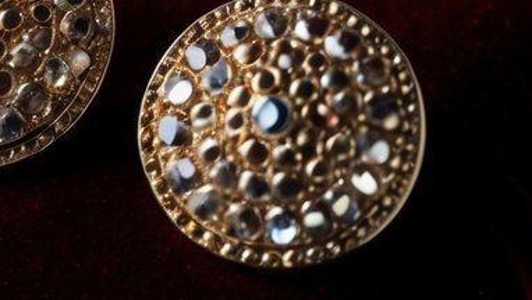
Query: Depth of the round gold earring near <282, 129> from the viewer (mm)?
Result: approximately 322 millimeters
